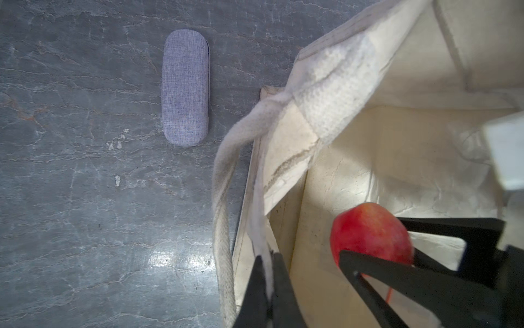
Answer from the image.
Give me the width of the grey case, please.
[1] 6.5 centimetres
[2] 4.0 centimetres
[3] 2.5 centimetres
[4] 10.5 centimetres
[1] 6.5 centimetres
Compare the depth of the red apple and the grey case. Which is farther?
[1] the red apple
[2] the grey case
[2] the grey case
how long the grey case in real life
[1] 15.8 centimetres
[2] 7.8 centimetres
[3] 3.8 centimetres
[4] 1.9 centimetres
[1] 15.8 centimetres
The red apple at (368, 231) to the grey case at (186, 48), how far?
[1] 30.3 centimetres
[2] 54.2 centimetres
[1] 30.3 centimetres
